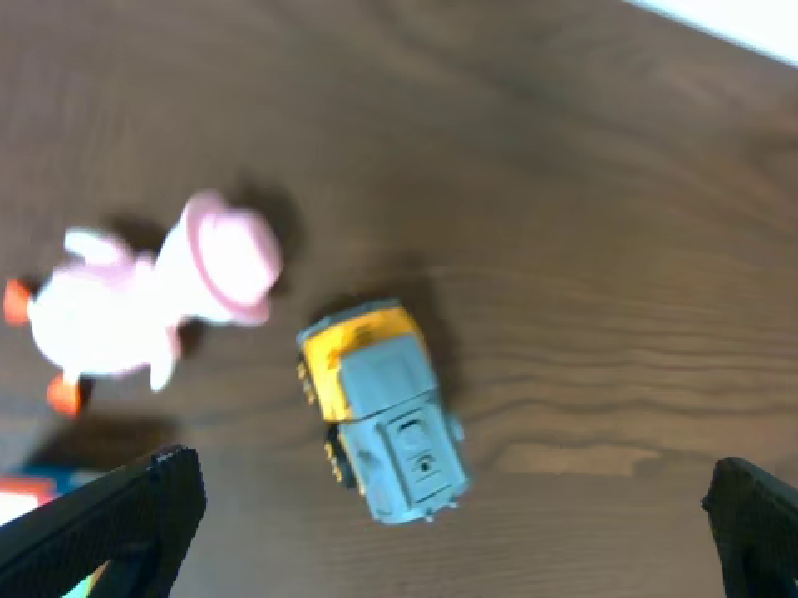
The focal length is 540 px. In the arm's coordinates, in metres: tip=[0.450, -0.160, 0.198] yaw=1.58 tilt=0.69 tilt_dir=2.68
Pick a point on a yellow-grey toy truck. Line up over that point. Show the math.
Yellow-grey toy truck: pixel (386, 436)
Spot straight below the gripper: (315, 424)
Offset right in the picture ≈ 0.024 m
Offset up in the picture ≈ -0.001 m
Picture right, in the arm's axes = (cos(yaw), sin(yaw)) = (cos(1.58), sin(1.58)) = (-0.009, 1.000)
Picture up, in the arm's axes = (-sin(yaw), cos(yaw)) = (-1.000, -0.009)
Move = offset right × picture right + offset up × picture up = 0.024 × (-0.009, 1.000) + (-0.001) × (-1.000, -0.009) = (0.001, 0.024) m
New position = tip + move = (0.450, -0.160) + (0.001, 0.024) = (0.451, -0.136) m
Distance to move = √(0.001² + 0.024²) = 0.024 m
Lined up to begin with (within 0.02 m)? 0.024 ≥ 0.02, so no
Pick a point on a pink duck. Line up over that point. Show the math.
Pink duck: pixel (148, 299)
Spot straight below the gripper: (315, 424)
Offset right in the picture ≈ -0.079 m
Offset up in the picture ≈ 0.057 m
Picture right, in the arm's axes = (cos(yaw), sin(yaw)) = (cos(1.58), sin(1.58)) = (-0.009, 1.000)
Picture up, in the arm's axes = (-sin(yaw), cos(yaw)) = (-1.000, -0.009)
Move = offset right × picture right + offset up × picture up = -0.079 × (-0.009, 1.000) + 0.057 × (-1.000, -0.009) = (-0.056, -0.080) m
New position = tip + move = (0.450, -0.160) + (-0.056, -0.080) = (0.394, -0.240) m
Distance to move = √((-0.056)² + (-0.080)²) = 0.098 m
Lined up to begin with (within 0.02 m)? 0.098 ≥ 0.02, so no
